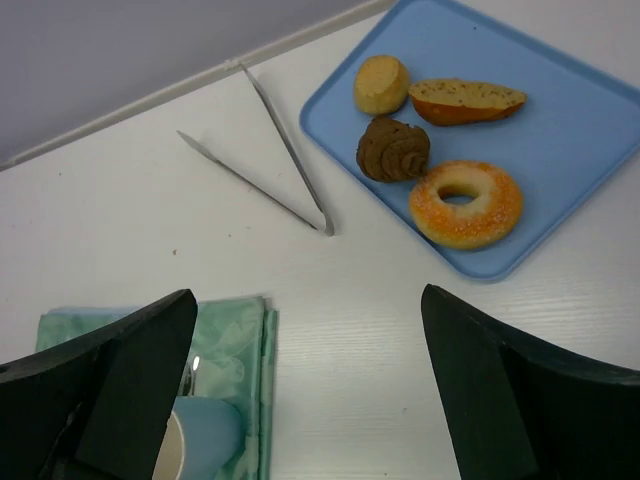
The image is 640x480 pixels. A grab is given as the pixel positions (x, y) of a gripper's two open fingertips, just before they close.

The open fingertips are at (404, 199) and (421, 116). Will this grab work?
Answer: Yes

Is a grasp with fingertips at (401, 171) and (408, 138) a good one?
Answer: No

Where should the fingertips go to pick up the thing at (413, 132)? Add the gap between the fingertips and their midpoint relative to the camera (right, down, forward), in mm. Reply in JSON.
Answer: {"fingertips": [[354, 178], [437, 131]], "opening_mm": 90, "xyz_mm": [70, -85, 385]}

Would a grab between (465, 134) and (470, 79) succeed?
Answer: Yes

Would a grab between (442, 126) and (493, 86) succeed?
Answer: No

